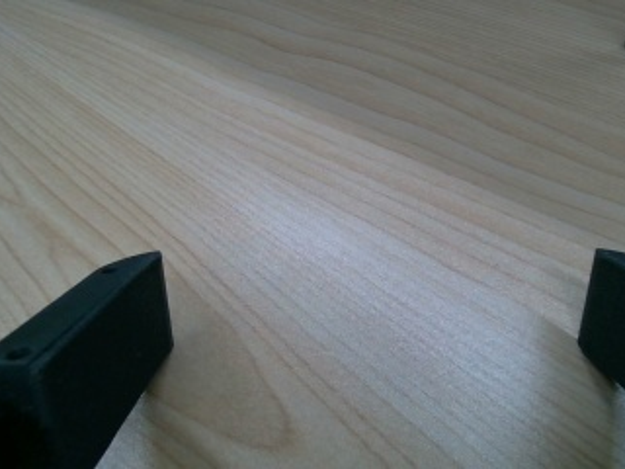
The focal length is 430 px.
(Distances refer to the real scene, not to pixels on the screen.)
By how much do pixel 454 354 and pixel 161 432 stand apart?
0.253ft

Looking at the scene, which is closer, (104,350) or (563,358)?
(104,350)

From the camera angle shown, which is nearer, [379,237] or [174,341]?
[174,341]

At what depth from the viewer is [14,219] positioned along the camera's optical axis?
147 millimetres

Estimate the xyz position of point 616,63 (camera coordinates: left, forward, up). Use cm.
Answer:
(-14.9, 20.0, 8.4)

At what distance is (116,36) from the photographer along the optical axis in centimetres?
22.1

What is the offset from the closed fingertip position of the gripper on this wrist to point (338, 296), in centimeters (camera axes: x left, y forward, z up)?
(0.7, 1.4, -1.2)

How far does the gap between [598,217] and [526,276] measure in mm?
40

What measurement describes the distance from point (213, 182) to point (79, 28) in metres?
0.143

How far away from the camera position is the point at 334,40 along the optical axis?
0.215m

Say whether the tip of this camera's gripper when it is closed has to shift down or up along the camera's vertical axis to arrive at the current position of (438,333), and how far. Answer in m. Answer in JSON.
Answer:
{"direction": "down", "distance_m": 0.021}

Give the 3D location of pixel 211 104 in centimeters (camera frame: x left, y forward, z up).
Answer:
(4.3, 18.4, 5.6)

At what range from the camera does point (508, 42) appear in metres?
0.212

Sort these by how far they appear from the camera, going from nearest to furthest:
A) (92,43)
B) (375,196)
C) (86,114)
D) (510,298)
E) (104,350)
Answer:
(104,350)
(510,298)
(375,196)
(86,114)
(92,43)

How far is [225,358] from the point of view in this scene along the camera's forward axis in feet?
0.377

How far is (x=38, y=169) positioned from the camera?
0.530 feet

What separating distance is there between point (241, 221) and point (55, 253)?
0.059 metres

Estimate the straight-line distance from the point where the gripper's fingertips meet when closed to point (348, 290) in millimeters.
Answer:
18

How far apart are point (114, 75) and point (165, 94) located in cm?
3.1

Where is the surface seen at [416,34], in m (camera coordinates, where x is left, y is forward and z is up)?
(-0.055, 0.218, 0.104)

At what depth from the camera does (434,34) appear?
219 mm

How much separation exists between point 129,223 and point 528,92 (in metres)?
0.174

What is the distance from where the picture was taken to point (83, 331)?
0.064 metres

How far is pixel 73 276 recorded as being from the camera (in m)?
0.132

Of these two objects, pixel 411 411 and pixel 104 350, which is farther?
pixel 411 411

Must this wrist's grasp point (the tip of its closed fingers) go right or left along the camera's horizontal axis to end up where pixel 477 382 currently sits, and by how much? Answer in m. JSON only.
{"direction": "right", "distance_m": 0.029}

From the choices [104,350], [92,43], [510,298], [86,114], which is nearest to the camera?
[104,350]
